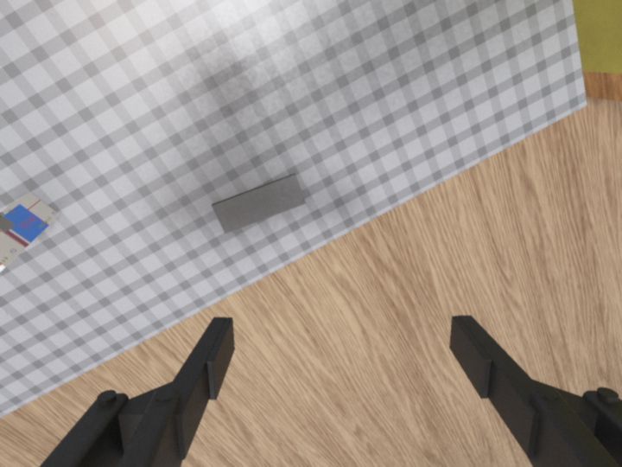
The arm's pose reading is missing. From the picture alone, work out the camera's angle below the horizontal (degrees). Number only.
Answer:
63
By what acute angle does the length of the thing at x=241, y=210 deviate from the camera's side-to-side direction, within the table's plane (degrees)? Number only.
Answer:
18
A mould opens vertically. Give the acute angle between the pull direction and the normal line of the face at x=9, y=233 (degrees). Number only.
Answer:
90
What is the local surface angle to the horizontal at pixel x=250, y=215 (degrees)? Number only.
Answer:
0
